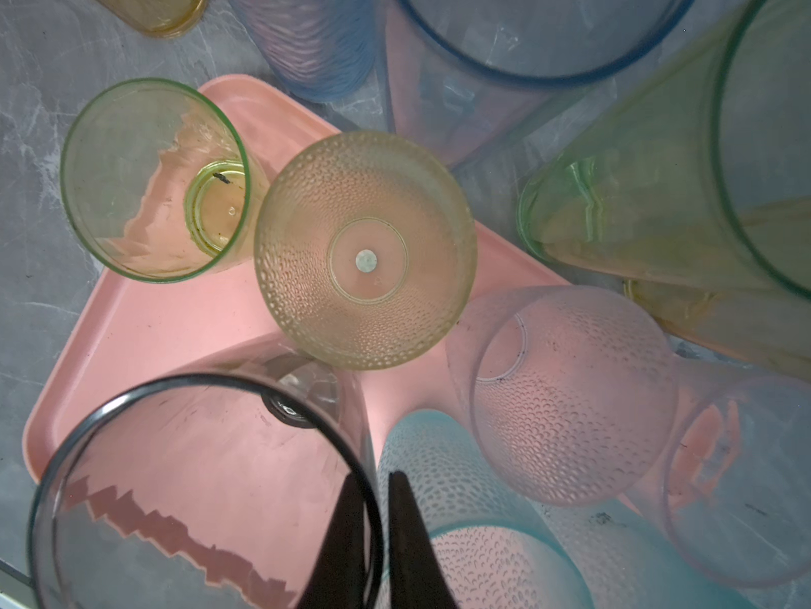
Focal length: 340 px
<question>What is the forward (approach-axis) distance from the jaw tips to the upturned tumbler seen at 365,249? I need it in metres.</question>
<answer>0.050</answer>
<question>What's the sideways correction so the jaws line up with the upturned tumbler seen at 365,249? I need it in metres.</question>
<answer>0.007 left</answer>
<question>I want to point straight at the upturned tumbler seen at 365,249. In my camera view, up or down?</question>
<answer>up</answer>
